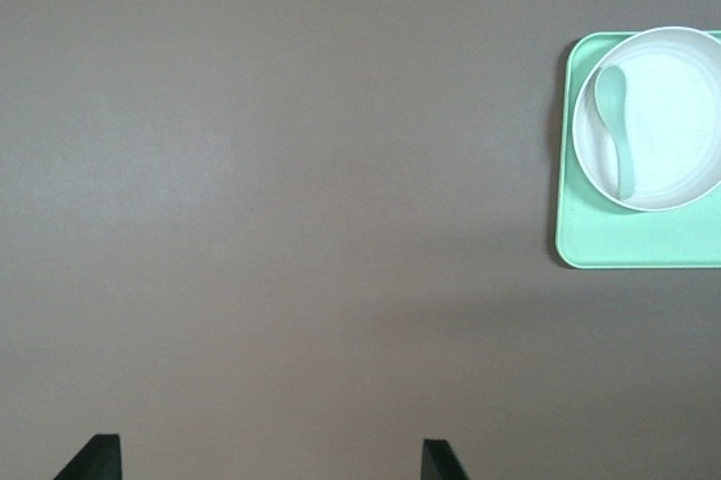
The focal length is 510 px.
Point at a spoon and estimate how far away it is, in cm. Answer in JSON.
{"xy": [611, 84], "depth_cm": 57.6}
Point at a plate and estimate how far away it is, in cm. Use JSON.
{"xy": [670, 65], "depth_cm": 57.2}
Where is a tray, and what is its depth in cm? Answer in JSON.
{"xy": [603, 233], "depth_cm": 60.1}
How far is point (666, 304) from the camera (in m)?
0.61
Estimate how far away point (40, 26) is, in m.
0.57
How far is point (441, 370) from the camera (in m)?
0.63
